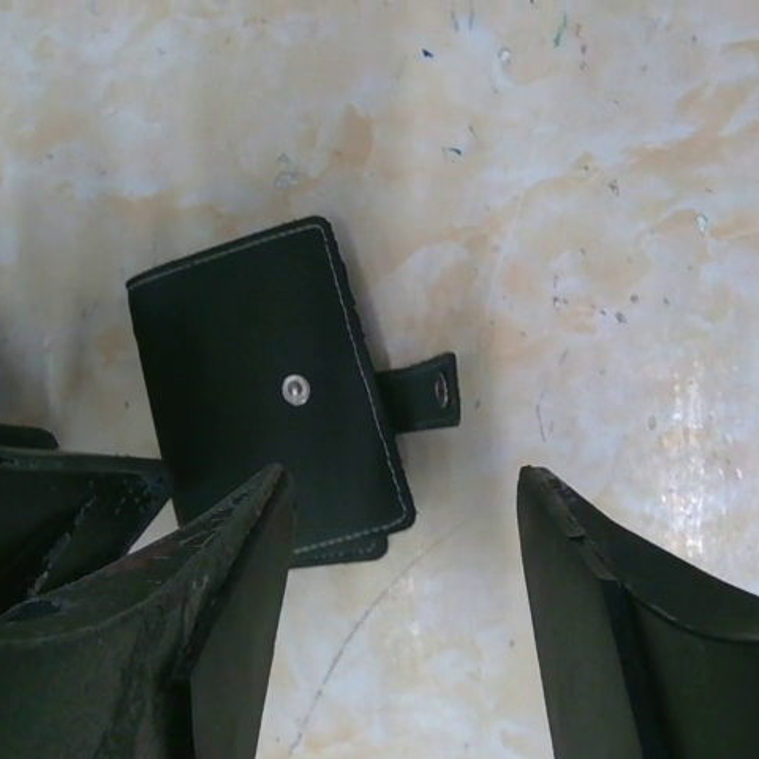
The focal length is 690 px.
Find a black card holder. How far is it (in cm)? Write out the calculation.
Pixel: (271, 394)
Edge pixels: (265, 232), (346, 560)
Apparent size = sqrt((346 - 265)**2 + (560 - 232)**2) = 338 px
Physical size ~ 11.0 cm
Distance = focal length * physical size / apparent size = 690 * 11.0 / 338 = 22.5 cm
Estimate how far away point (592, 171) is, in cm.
22.4
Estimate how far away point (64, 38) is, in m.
0.24
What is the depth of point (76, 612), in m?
0.07
